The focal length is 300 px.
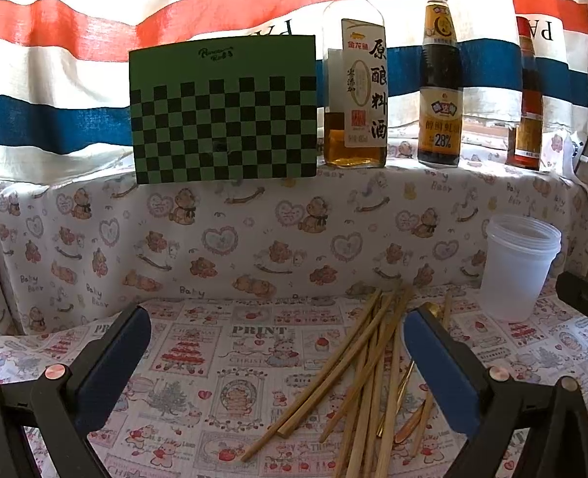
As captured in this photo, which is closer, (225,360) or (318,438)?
(318,438)

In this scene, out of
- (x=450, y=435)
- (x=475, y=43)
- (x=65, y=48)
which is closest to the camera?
(x=450, y=435)

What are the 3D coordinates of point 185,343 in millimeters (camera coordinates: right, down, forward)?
(-103, 102, 263)

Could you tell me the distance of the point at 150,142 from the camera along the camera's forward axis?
0.246 metres

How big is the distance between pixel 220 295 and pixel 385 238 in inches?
7.83

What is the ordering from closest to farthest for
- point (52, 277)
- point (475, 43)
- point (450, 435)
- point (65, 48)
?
point (450, 435) < point (65, 48) < point (475, 43) < point (52, 277)

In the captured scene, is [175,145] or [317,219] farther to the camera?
[317,219]

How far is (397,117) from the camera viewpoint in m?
0.356

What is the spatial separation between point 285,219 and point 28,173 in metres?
0.320

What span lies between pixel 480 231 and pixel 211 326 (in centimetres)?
34.3

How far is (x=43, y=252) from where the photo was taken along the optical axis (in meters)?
0.299

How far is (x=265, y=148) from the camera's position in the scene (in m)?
0.260

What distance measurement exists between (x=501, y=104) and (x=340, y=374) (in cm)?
35.7

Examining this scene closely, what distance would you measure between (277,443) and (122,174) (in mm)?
299

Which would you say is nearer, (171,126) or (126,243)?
(171,126)

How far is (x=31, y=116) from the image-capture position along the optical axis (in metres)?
0.237

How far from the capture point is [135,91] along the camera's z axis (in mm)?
224

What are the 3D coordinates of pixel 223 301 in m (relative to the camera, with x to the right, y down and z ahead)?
(-0.081, 0.073, 0.338)

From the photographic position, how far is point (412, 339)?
0.322 feet

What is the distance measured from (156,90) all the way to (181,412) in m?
0.270

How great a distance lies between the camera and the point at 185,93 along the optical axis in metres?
0.231

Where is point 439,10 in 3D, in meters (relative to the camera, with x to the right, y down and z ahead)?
(0.194, -0.287, 0.268)

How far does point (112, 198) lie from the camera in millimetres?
284
